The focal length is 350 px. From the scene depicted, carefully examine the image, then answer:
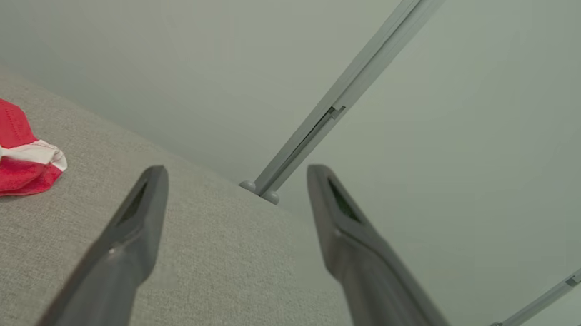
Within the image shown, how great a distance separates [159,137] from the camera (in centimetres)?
67.9

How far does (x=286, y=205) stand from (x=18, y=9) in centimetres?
65.9

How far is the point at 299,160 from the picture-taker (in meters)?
0.787

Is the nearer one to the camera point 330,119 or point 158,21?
point 158,21

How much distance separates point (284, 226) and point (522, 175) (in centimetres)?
72.8

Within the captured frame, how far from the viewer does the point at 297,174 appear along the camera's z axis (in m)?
0.803

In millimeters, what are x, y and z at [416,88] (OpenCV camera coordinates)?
(257, -153, 748)

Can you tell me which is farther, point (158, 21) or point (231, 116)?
point (231, 116)

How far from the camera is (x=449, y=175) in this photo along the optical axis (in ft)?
2.910

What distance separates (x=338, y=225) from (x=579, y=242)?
1.298 meters

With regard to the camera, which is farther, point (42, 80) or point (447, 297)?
point (447, 297)

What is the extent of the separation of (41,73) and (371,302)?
27.42 inches

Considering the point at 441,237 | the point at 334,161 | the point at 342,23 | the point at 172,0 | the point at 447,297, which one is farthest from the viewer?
the point at 447,297

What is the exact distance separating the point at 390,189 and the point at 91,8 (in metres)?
0.738

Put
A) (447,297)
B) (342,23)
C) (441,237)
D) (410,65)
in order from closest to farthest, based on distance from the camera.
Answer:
(342,23)
(410,65)
(441,237)
(447,297)

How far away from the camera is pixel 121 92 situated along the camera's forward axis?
2.011 ft

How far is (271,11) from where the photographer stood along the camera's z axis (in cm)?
59.3

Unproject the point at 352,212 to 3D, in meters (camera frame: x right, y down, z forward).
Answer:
(0.014, 0.012, 0.087)

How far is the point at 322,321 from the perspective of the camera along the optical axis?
35.5cm

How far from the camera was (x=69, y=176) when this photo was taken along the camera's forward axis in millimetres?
275

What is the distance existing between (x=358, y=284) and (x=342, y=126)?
27.81 inches

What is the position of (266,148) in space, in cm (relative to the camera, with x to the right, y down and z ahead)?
(-5.2, -3.1, 74.9)

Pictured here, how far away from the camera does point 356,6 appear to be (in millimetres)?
621
